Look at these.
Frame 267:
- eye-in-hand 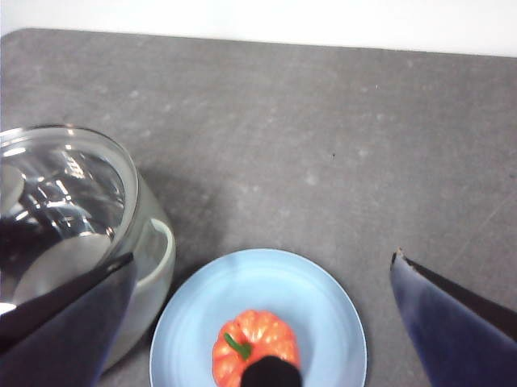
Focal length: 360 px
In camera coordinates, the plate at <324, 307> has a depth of 37.6 centimetres.
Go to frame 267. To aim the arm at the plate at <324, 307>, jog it 6.2 centimetres to the right and 17.4 centimetres down.
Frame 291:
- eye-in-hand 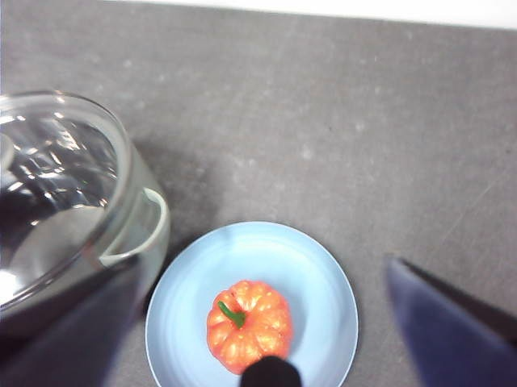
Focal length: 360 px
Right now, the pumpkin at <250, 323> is 19.5 centimetres from the gripper tips.
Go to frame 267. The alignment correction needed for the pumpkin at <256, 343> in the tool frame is 0.7 centimetres to the left and 15.9 centimetres down.
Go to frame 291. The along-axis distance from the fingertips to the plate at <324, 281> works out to 20.2 centimetres.
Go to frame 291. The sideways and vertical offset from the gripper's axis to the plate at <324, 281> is 6.2 centimetres to the right and 15.0 centimetres down.
